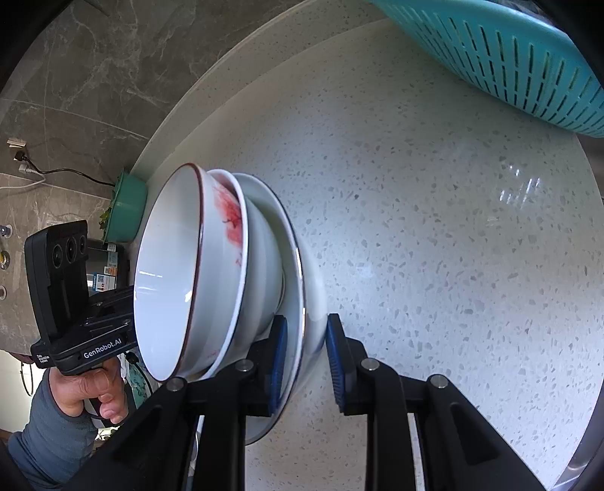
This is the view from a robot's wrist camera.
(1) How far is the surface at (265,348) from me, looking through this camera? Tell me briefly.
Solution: 8.8 centimeters, roughly.
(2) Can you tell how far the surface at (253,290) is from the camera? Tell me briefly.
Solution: Maybe 9.1 centimeters.
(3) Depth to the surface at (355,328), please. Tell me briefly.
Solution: The depth is 12.7 centimeters.
